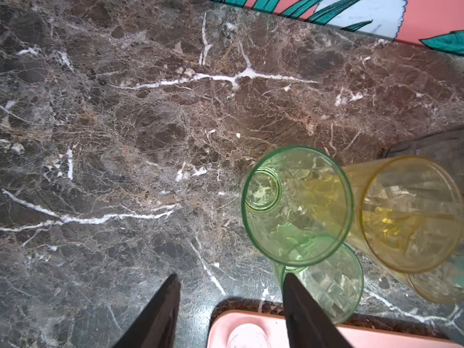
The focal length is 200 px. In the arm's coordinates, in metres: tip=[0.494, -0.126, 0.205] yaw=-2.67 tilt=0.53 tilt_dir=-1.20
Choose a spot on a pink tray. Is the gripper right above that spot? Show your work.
Pink tray: pixel (369, 340)
Where the gripper would land: (219, 217)
Offset right in the picture ≈ 0.216 m
Offset up in the picture ≈ -0.167 m
Picture right, in the arm's axes = (cos(yaw), sin(yaw)) = (cos(-2.67), sin(-2.67)) = (-0.891, -0.454)
Picture up, in the arm's axes = (-sin(yaw), cos(yaw)) = (0.454, -0.891)
Move = offset right * picture right + offset up * picture up = 0.216 * (-0.891, -0.454) + (-0.167) * (0.454, -0.891) = (-0.268, 0.051) m
Goal = tip + move = (0.494, -0.126) + (-0.268, 0.051) = (0.226, -0.075) m
Distance to move = sqrt((-0.268)^2 + 0.051^2) = 0.273 m
Lined up (within 0.02 m)? 0.273 >= 0.02, so no
